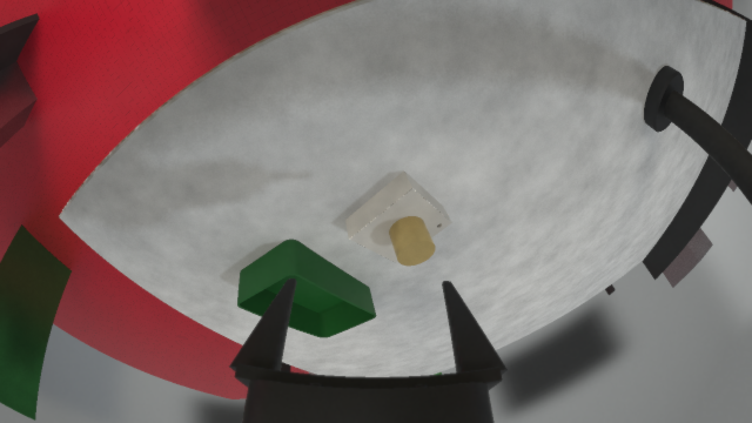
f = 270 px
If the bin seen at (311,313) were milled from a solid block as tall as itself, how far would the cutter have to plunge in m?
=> 0.033m
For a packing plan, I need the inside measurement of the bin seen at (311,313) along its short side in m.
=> 0.076m
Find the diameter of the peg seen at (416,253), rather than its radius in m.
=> 0.030m
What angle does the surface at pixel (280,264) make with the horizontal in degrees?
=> 90 deg
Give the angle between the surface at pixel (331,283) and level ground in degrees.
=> 89 deg
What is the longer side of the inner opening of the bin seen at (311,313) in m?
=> 0.127m
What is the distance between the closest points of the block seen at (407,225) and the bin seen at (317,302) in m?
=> 0.045m
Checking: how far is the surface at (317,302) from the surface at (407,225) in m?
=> 0.169m
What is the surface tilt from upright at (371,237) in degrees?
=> 90 deg
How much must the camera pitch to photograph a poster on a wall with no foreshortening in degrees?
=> 45 deg
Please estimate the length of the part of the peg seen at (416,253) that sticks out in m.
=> 0.025m
